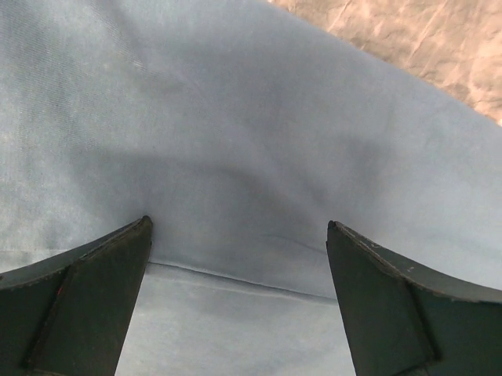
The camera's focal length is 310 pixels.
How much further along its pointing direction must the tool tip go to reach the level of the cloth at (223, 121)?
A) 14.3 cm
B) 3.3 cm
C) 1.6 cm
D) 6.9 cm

B) 3.3 cm

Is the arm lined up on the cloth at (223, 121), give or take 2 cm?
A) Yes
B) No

B) No

